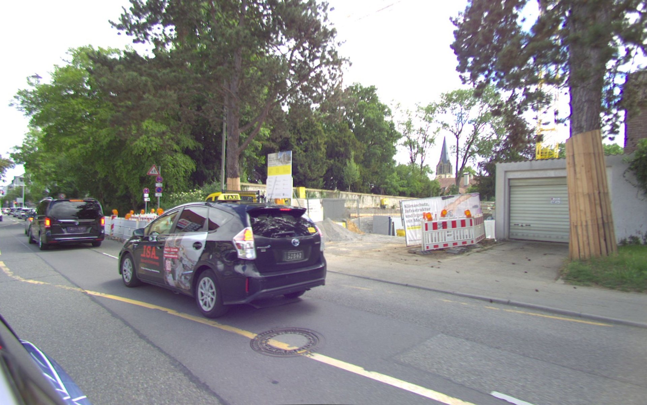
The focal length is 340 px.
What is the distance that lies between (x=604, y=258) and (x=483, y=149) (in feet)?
240

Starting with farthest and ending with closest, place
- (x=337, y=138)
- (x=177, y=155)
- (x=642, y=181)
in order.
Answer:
1. (x=337, y=138)
2. (x=177, y=155)
3. (x=642, y=181)

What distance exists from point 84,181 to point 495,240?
44.2 meters

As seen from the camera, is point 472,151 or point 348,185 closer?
point 348,185

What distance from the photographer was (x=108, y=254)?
35.8 ft

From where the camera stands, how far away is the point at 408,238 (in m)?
15.9

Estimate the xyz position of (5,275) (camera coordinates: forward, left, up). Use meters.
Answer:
(7.34, 6.84, -1.58)

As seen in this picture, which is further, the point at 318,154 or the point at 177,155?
the point at 318,154

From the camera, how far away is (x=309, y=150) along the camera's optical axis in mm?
40002

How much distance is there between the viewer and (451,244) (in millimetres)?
11453

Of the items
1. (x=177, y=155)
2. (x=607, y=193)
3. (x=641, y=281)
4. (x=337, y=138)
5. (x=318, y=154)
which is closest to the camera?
(x=641, y=281)

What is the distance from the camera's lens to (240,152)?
1985 centimetres

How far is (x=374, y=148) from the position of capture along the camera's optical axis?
5331cm

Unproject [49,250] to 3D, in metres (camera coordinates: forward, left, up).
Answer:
(11.87, 9.48, -1.70)

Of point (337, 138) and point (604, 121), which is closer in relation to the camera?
point (604, 121)

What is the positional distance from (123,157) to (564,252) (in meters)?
28.4

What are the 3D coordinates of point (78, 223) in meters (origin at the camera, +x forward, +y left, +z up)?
(12.06, 8.63, -0.76)

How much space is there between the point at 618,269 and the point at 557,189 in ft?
20.8

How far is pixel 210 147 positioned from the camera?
32.7m

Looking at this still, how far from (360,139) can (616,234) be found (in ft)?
159

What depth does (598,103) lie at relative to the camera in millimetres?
8203

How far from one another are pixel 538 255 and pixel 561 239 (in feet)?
10.7

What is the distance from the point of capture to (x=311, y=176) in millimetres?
38341
